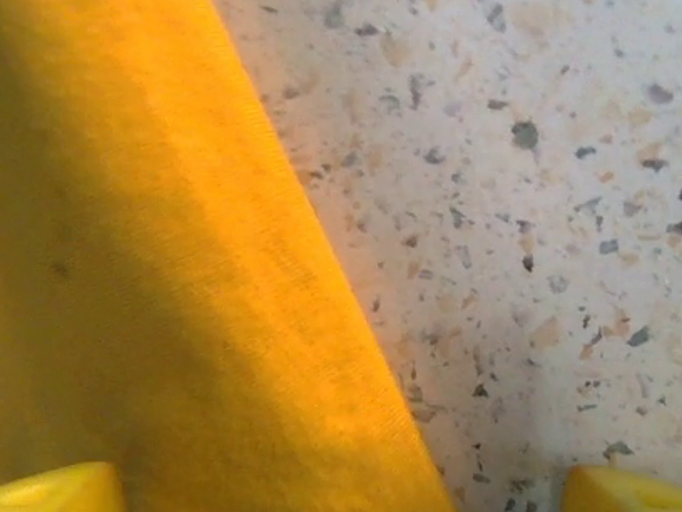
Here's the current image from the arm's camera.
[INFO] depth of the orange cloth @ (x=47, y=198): 3.8 in
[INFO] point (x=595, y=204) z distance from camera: 3.3 in
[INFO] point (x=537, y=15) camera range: 3.2 in
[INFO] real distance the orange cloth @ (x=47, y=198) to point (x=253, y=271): 1.3 in
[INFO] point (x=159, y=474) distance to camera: 3.9 in
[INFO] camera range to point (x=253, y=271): 3.6 in
